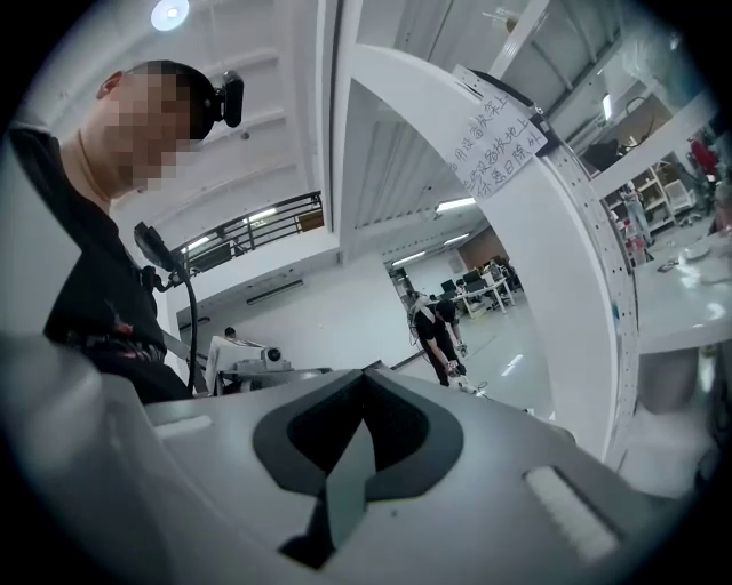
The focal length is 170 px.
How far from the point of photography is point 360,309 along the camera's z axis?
3.781m

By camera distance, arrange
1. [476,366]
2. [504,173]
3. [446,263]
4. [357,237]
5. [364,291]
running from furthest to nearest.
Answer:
1. [446,263]
2. [364,291]
3. [357,237]
4. [476,366]
5. [504,173]

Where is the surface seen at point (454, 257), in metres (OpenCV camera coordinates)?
(2.677, -0.860, 4.878)

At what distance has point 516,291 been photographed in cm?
402.1

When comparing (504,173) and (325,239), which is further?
(325,239)

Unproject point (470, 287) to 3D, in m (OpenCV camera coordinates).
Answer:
(2.718, 0.038, 4.110)

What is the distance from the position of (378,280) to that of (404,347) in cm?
166.8

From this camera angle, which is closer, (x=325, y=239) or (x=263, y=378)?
(x=263, y=378)

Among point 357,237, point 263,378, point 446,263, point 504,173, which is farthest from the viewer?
point 446,263

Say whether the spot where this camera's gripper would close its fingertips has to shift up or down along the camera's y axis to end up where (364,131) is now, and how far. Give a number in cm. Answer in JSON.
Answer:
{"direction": "up", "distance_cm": 133.5}

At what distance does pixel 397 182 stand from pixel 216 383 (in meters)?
2.688

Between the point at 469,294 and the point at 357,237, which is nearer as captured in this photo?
the point at 357,237

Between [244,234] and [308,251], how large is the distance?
137.2 cm

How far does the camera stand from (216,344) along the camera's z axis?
17.6cm

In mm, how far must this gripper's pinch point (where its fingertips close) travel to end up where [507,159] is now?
578

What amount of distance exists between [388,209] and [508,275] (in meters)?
3.605

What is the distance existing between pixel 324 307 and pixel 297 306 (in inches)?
22.39

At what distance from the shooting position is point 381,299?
12.806 feet

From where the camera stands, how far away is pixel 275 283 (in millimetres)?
3319

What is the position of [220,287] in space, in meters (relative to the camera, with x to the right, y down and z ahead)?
(-2.421, 0.025, 2.361)

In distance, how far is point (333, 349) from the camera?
3494mm

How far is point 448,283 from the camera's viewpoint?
182.03 inches

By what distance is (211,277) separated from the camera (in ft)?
7.719

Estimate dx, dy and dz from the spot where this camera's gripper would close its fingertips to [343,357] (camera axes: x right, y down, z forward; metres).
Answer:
(-0.476, 1.462, 3.390)

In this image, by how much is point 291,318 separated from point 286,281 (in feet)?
2.568

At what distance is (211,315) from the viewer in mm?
3058

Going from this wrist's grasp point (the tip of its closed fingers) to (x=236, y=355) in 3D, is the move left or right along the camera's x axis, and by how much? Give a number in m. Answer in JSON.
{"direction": "left", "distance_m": 0.158}
